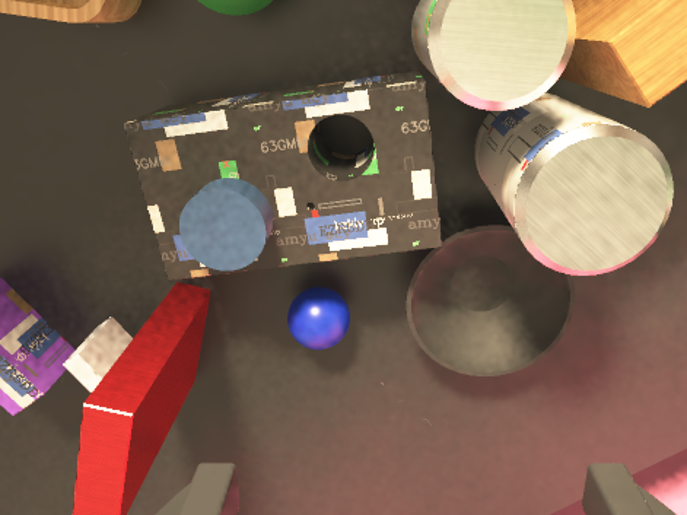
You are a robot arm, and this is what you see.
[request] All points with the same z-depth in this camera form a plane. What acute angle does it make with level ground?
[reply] roughly 22°
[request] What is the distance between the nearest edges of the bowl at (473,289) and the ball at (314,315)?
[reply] roughly 1.5 inches
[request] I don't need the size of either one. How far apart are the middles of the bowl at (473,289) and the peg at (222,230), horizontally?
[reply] roughly 6.2 inches
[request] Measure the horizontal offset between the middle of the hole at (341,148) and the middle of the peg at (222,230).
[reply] roughly 2.7 inches
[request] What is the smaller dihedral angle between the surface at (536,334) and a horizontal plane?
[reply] roughly 53°
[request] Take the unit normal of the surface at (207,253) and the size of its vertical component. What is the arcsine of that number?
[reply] roughly 90°
